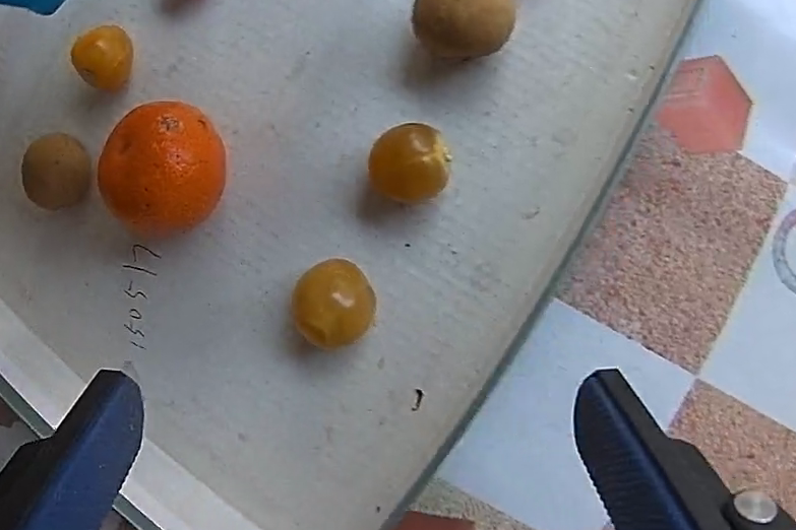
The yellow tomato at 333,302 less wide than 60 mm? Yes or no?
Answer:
Yes
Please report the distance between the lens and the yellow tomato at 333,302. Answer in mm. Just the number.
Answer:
162
